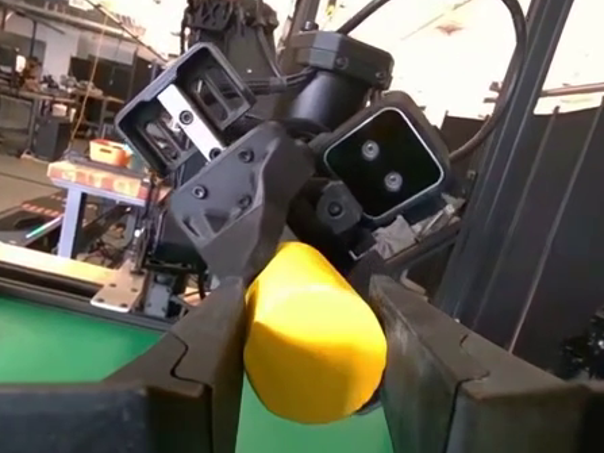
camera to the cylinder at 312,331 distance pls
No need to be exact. 0.08 m
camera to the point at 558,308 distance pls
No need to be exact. 2.53 m
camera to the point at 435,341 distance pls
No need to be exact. 0.07 m
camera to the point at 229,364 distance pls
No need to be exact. 0.08 m
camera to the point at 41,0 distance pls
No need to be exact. 4.06 m
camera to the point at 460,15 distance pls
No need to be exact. 4.00 m
